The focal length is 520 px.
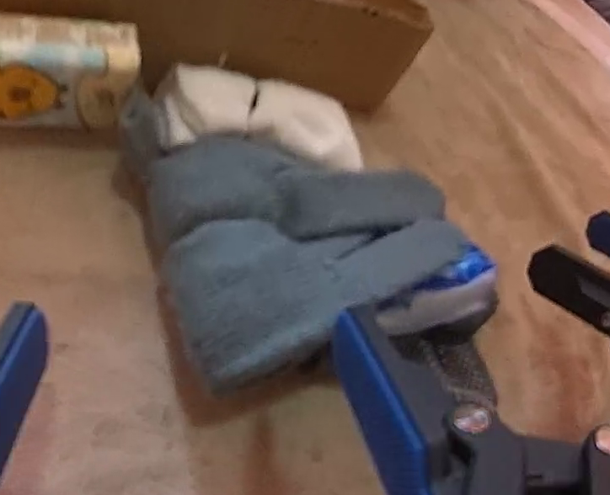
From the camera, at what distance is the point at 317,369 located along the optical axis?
197mm

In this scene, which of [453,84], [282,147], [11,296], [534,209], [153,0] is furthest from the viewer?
[453,84]

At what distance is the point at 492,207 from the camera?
29.5 centimetres

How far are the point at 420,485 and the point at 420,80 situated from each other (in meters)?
0.32

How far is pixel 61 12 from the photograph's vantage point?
0.529 feet

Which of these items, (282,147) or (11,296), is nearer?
(11,296)

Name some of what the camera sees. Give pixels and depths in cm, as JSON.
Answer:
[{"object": "open cardboard box", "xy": [218, 23], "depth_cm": 19.6}, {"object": "white rolled sock", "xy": [258, 116], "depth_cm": 20.3}, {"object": "blue packet", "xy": [462, 285], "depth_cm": 17.0}, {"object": "grey-blue towel", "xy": [274, 255], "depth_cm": 15.8}, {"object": "tissue pack", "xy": [50, 71], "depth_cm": 15.6}]

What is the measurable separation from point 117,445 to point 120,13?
0.16 metres

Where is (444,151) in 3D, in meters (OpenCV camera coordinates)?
(0.087, -0.056, 0.305)

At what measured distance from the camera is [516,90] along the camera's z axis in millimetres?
418

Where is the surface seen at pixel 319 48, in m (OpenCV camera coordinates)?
(0.009, -0.092, 0.231)

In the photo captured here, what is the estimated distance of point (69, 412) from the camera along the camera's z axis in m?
0.15

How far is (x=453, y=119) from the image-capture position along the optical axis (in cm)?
33.2

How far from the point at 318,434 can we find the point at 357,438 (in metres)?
0.02

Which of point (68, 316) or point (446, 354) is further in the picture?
point (446, 354)

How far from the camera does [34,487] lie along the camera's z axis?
0.13m

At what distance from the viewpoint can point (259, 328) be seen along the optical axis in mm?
145

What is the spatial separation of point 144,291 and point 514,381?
0.600 feet
